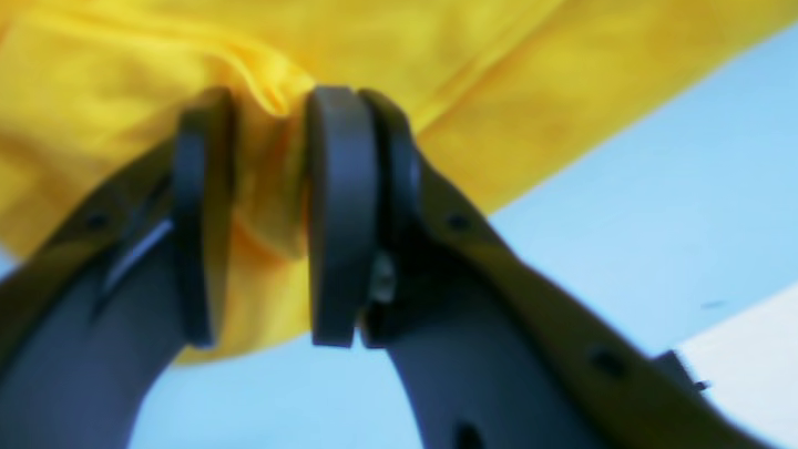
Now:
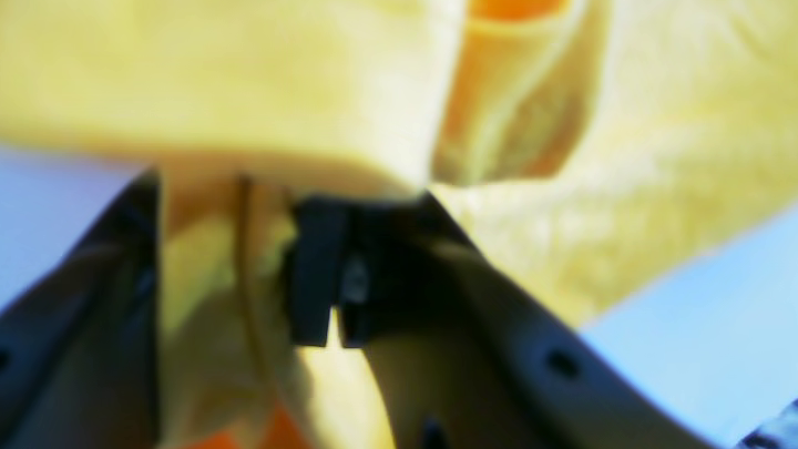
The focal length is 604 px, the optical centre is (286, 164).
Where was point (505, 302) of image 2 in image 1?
on the gripper
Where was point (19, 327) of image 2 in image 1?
on the gripper
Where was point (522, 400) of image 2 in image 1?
on the gripper
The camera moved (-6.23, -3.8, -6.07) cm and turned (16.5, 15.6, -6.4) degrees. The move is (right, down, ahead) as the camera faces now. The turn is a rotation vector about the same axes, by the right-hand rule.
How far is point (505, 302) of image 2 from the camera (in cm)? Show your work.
In image 1: it moves with the camera, so can't triangulate
Depth ≈ 7.2 cm
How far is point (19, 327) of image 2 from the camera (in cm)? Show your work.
In image 1: it moves with the camera, so can't triangulate
Depth ≈ 6.7 cm
